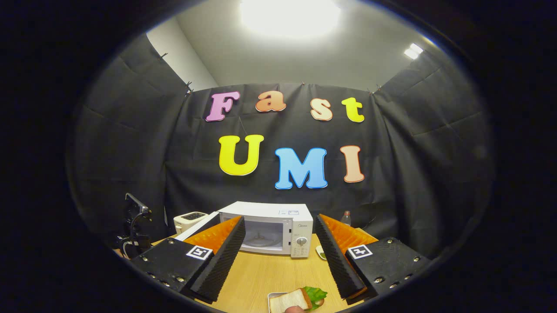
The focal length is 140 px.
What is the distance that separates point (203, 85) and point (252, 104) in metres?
1.691

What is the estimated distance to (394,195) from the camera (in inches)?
29.42

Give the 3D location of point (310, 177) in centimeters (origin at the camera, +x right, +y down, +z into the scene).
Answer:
(20.2, 13.2, 88.8)

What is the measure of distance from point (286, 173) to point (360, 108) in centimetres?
91.4

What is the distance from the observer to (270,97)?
3.379 feet

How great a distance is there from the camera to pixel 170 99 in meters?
0.843

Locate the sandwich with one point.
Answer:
(296, 299)

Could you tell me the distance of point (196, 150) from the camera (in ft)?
2.990

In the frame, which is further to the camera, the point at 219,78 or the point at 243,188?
the point at 219,78

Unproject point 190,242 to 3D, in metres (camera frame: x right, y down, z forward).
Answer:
(-0.072, 0.076, 0.076)

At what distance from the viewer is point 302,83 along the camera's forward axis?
1.087 metres

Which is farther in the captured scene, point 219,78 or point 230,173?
point 219,78

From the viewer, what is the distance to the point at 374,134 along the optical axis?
925mm

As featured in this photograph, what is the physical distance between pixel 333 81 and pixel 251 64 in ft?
4.925

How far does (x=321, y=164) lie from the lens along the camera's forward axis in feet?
2.966

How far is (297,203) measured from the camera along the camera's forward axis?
853 mm

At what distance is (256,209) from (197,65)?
270.4cm

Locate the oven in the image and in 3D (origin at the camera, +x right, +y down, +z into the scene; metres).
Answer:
(272, 226), at (-0.032, 0.354, 0.583)

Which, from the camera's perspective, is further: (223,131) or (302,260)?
(223,131)
